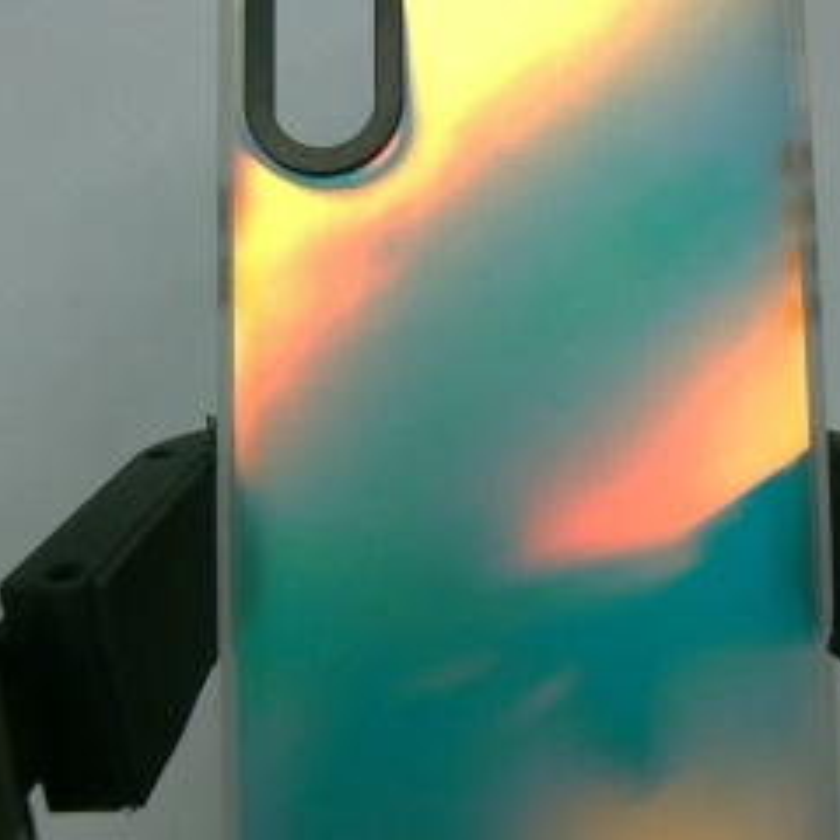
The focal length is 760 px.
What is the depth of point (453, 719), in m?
0.08
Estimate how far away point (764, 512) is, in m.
0.08
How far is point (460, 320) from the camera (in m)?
0.08
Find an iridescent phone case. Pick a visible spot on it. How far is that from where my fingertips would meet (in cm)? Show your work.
Where the fingertips would meet: at (523, 470), depth ≈ 11.4 cm
Iridescent phone case: at (523, 589), depth ≈ 8.2 cm
Forward = object depth - fingertip depth = 8.2 - 11.4 = -3.2 cm
Right of the fingertips ≈ -0.3 cm
Down from the fingertips ≈ 1.1 cm
Distance = √(forward² + right² + down²) = √((-3.2)² + (-0.3)² + 1.1²) = 3.4 cm
